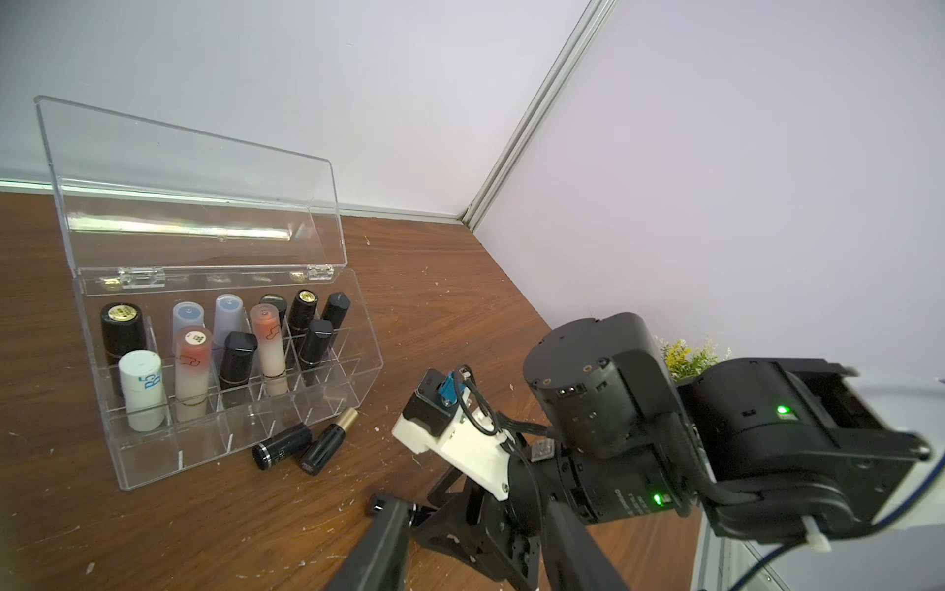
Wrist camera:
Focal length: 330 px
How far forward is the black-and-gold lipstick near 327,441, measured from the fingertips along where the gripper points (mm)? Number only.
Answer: 155
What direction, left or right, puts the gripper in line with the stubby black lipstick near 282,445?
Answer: left
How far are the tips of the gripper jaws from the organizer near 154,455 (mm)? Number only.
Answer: 272
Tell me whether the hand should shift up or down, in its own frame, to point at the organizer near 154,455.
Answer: down
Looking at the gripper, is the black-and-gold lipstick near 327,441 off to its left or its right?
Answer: left
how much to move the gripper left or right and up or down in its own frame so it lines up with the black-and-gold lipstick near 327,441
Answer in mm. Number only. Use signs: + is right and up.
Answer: [-128, -132]
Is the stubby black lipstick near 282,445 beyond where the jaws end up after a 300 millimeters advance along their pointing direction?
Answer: nope
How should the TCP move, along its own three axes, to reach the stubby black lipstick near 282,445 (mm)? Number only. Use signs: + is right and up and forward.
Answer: [-158, -122, 140]
